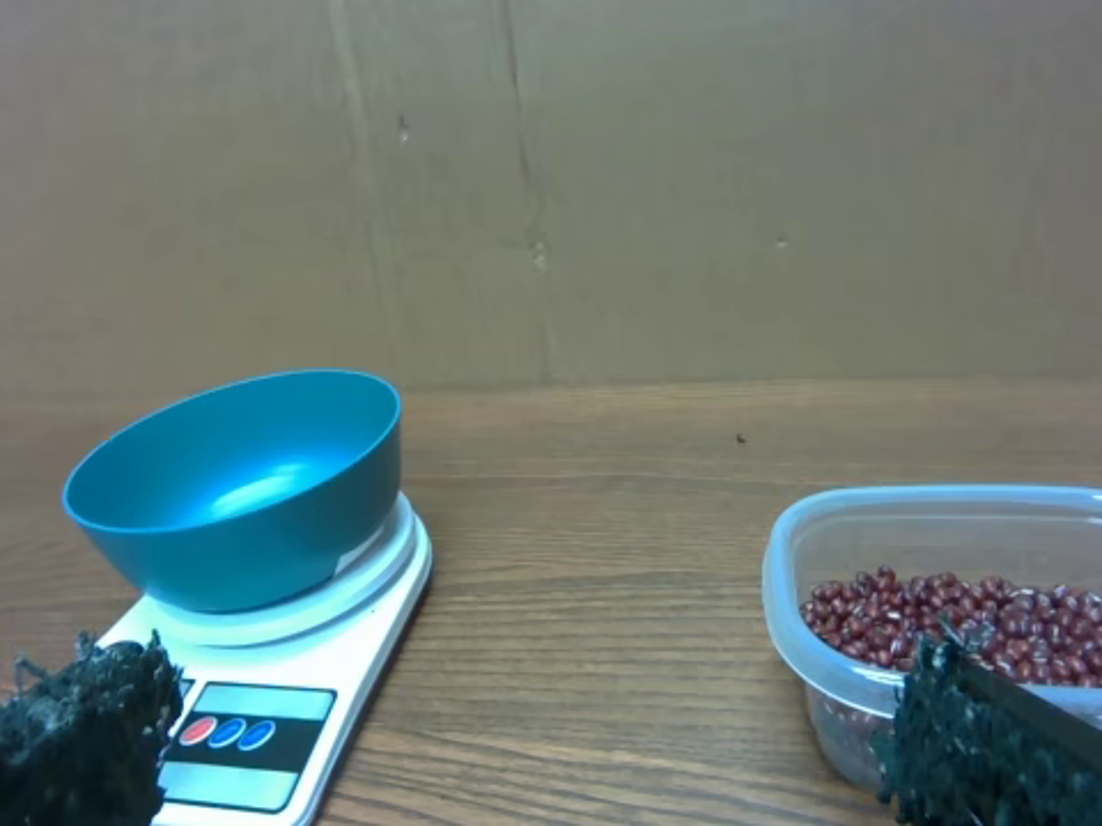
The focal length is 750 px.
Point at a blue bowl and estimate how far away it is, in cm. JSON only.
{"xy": [267, 432], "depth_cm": 45.6}
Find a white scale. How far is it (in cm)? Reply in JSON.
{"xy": [283, 664], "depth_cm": 34.1}
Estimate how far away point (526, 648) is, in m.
0.365
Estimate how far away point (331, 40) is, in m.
0.577
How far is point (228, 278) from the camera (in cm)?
68.8
